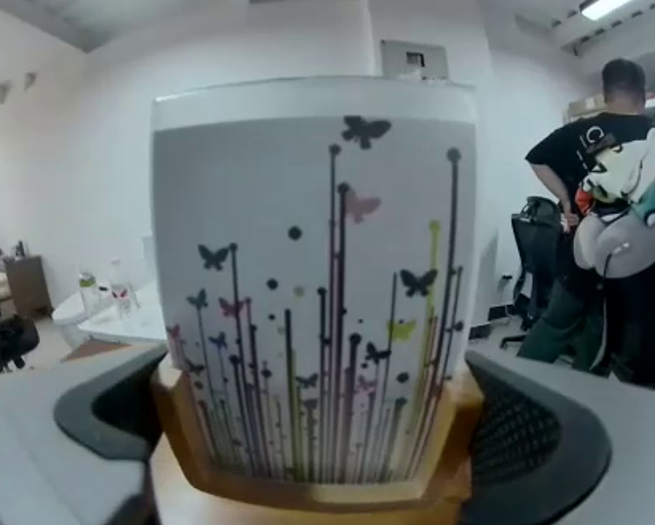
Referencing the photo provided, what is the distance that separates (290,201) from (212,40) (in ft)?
7.304

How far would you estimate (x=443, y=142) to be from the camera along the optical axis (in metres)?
0.060

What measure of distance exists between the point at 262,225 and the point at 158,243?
38 millimetres

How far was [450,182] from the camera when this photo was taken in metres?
0.063

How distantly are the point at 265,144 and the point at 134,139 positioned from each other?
7.348 feet

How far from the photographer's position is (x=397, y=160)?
62 millimetres

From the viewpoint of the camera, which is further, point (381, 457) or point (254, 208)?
point (381, 457)

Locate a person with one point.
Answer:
(615,125)

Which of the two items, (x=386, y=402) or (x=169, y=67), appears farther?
(x=169, y=67)

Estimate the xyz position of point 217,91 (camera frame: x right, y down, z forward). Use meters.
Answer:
(-0.032, -0.050, 0.057)

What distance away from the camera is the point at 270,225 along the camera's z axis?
0.219 ft

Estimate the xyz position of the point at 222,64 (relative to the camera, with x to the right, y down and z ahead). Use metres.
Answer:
(-0.761, -1.445, 1.335)

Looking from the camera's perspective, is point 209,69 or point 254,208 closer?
point 254,208

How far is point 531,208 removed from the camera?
4.131 feet

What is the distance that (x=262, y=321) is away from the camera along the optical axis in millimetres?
75

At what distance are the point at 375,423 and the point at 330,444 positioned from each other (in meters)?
0.022

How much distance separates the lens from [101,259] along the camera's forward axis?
1659 mm

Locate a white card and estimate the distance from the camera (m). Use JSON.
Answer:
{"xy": [317, 267], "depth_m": 0.070}

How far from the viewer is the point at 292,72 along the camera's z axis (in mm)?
1386
